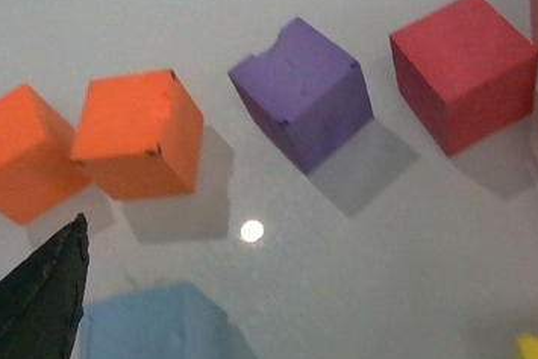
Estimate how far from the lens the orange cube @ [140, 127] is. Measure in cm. approx. 37.0 cm
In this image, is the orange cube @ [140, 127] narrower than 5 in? yes
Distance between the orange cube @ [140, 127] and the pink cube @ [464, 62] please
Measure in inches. approx. 7.6 in
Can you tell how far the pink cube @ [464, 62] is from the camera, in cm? approx. 33.3 cm
